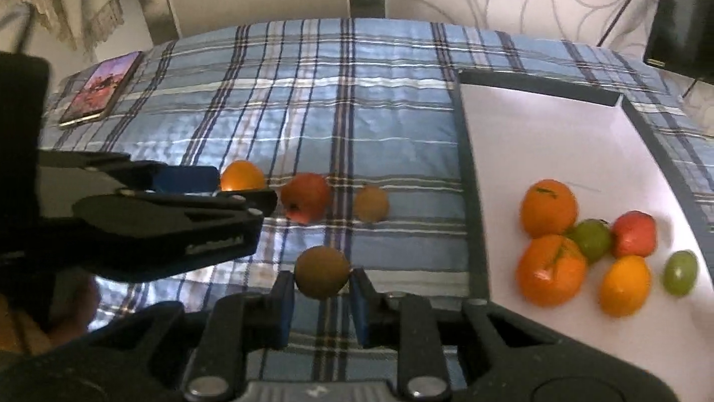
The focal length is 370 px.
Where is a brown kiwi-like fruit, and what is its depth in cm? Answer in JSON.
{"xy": [322, 268], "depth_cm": 13.2}
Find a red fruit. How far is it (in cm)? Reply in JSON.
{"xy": [306, 197], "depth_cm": 22.4}
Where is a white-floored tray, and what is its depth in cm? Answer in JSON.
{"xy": [528, 134], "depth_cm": 27.2}
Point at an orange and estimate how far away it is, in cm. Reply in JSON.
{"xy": [551, 272], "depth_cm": 15.4}
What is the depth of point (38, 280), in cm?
10.8
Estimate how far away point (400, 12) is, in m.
0.536
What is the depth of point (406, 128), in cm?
29.6
